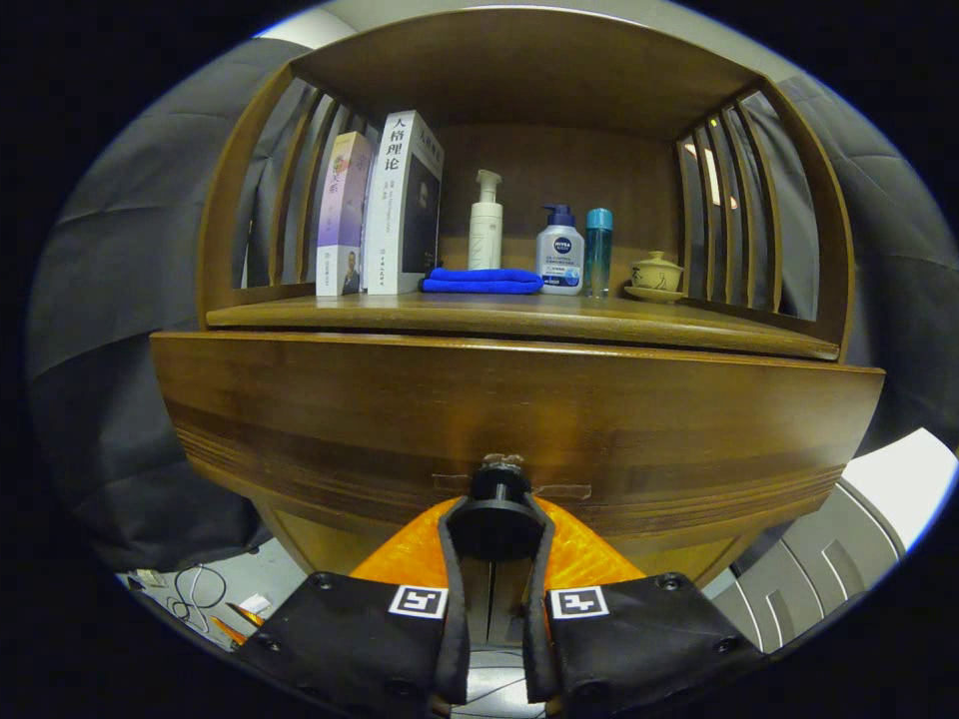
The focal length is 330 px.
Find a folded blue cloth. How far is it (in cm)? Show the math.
Pixel: (481, 281)
Opposite edges: (423, 281), (542, 281)
Size in the image = 542 - 423 = 119 px
Physical size ≈ 13.6 cm
Distance from the camera = focal length * physical size / size in the image = 330 * 13.6 / 119 = 37.7 cm
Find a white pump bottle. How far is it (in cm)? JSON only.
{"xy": [485, 221], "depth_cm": 38.5}
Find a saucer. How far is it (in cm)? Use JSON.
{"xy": [655, 295], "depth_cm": 39.8}
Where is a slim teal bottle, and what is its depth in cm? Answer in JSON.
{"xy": [598, 252], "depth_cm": 39.5}
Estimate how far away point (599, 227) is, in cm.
38.0
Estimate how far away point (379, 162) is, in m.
0.268
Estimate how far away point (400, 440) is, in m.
0.150
